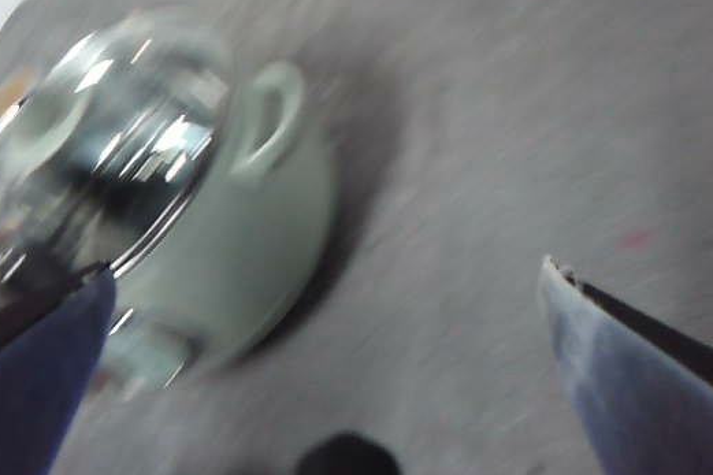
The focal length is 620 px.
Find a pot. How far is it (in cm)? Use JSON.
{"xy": [73, 201], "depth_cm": 44.0}
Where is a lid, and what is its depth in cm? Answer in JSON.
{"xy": [88, 167], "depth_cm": 44.1}
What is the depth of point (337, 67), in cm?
53.8
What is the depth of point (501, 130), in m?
0.415
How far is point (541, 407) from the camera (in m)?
0.311
